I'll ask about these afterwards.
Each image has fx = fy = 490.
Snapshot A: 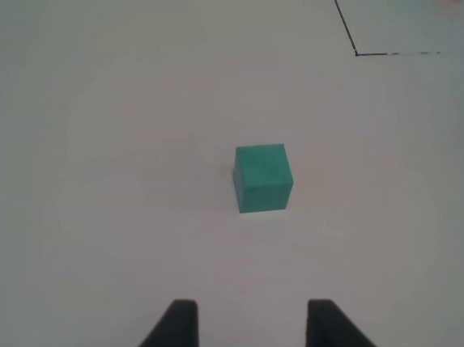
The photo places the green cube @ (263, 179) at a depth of 37.3 cm.
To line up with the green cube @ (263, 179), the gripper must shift right.
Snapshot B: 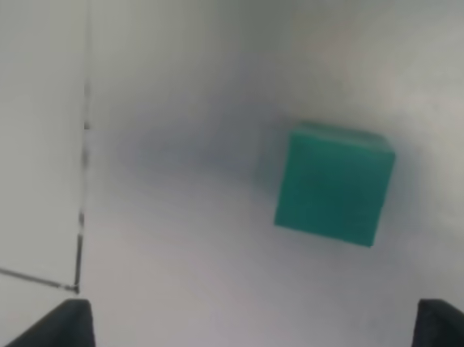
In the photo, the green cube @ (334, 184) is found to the right of the gripper.
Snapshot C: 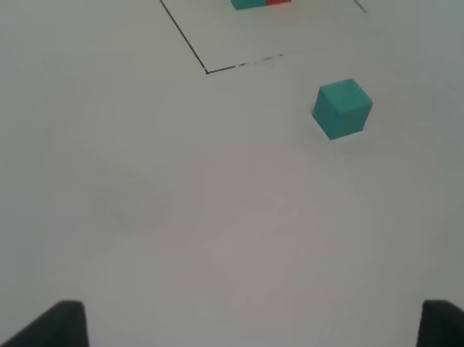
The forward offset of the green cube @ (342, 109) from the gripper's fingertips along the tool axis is 37.3 cm.
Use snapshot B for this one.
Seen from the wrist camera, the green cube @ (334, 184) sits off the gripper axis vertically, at 0.6 cm up.
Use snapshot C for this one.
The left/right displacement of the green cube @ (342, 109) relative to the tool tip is 9.5 cm right.
